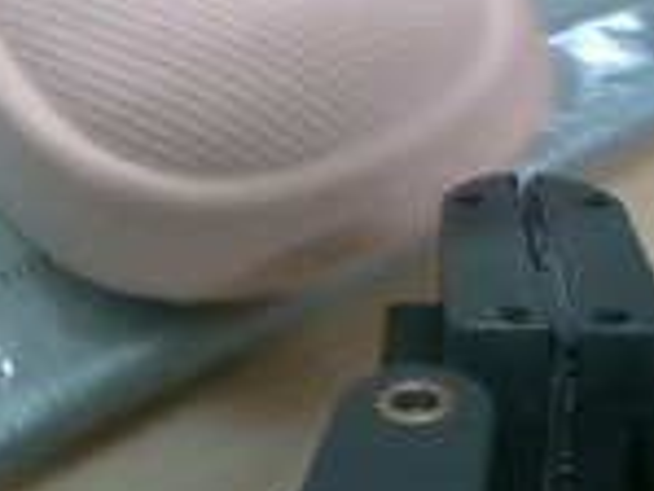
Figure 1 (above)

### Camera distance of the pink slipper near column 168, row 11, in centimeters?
13.7 cm or so.

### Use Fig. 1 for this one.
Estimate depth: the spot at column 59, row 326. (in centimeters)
The spot at column 59, row 326 sits about 14.7 cm away.

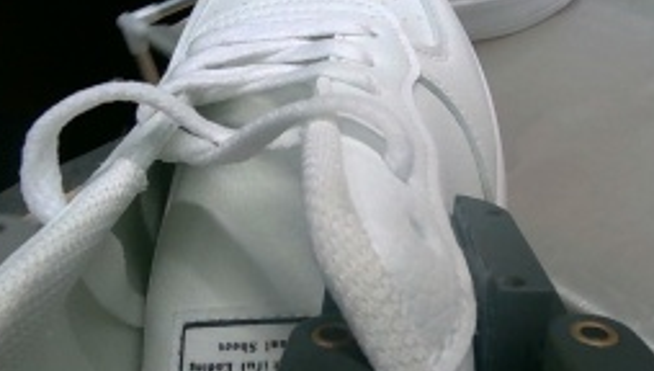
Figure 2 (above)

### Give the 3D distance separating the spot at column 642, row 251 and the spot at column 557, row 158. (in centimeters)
Close to 6.7 cm.

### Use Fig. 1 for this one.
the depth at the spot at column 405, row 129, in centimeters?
Roughly 12.9 cm from the viewpoint.

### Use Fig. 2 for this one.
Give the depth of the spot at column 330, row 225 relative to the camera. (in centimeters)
Maybe 7.4 cm.

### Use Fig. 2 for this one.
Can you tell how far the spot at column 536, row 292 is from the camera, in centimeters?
7.3 cm.

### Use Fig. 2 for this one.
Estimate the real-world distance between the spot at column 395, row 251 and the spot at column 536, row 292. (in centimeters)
The distance is about 2.0 cm.

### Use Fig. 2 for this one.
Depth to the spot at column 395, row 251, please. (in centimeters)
7.7 cm or so.

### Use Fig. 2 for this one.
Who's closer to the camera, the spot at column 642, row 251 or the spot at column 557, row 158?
Closer: the spot at column 642, row 251

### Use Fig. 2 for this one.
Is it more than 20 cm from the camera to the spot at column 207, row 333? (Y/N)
N

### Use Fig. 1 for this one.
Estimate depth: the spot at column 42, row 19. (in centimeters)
13.6 cm or so.

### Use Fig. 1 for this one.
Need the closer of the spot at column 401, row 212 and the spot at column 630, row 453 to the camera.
The spot at column 630, row 453 is nearer.

